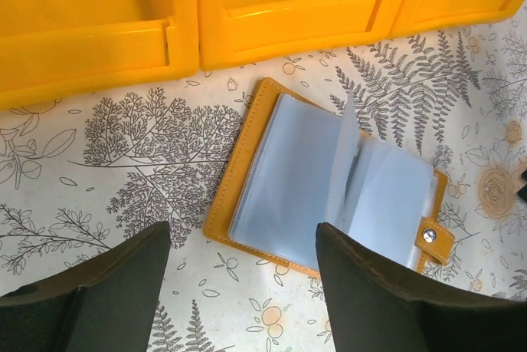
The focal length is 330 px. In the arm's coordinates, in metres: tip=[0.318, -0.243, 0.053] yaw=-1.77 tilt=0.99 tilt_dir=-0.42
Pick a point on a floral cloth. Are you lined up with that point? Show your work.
Floral cloth: pixel (54, 176)
Going straight down, the gripper lands at: (222, 225)
Error right in the picture ≈ -0.087 m
Error up in the picture ≈ 0.026 m
Picture right, in the arm's axes = (cos(yaw), sin(yaw)) = (cos(-1.77), sin(-1.77)) = (-0.198, -0.980)
Picture up, in the arm's axes = (-sin(yaw), cos(yaw)) = (0.980, -0.198)
Move = error right × picture right + error up × picture up = -0.087 × (-0.198, -0.980) + 0.026 × (0.980, -0.198) = (0.043, 0.080) m
Goal = tip + move = (0.318, -0.243) + (0.043, 0.080) = (0.361, -0.163) m
Length of the move = √(0.043² + 0.080²) = 0.091 m
Lined up (within 0.02 m)? 0.091 ≥ 0.02, so no
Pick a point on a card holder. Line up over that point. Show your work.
Card holder: pixel (270, 206)
Going straight down, the gripper lands at: (222, 225)
Error right in the picture ≈ 0.027 m
Error up in the picture ≈ 0.012 m
Picture right, in the arm's axes = (cos(yaw), sin(yaw)) = (cos(-1.77), sin(-1.77)) = (-0.198, -0.980)
Picture up, in the arm's axes = (-sin(yaw), cos(yaw)) = (0.980, -0.198)
Move = error right × picture right + error up × picture up = 0.027 × (-0.198, -0.980) + 0.012 × (0.980, -0.198) = (0.006, -0.029) m
Goal = tip + move = (0.318, -0.243) + (0.006, -0.029) = (0.324, -0.272) m
Length of the move = √(0.006² + (-0.029)²) = 0.030 m
Already lined up (within 0.02 m)? 0.030 ≥ 0.02, so no
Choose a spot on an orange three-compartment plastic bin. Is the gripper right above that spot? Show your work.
Orange three-compartment plastic bin: pixel (15, 53)
Going straight down, the gripper lands at: (222, 225)
Error right in the picture ≈ -0.094 m
Error up in the picture ≈ 0.070 m
Picture right, in the arm's axes = (cos(yaw), sin(yaw)) = (cos(-1.77), sin(-1.77)) = (-0.198, -0.980)
Picture up, in the arm's axes = (-sin(yaw), cos(yaw)) = (0.980, -0.198)
Move = error right × picture right + error up × picture up = -0.094 × (-0.198, -0.980) + 0.070 × (0.980, -0.198) = (0.087, 0.078) m
Goal = tip + move = (0.318, -0.243) + (0.087, 0.078) = (0.405, -0.165) m
Length of the move = √(0.087² + 0.078²) = 0.117 m
Lined up (within 0.02 m)? 0.117 ≥ 0.02, so no
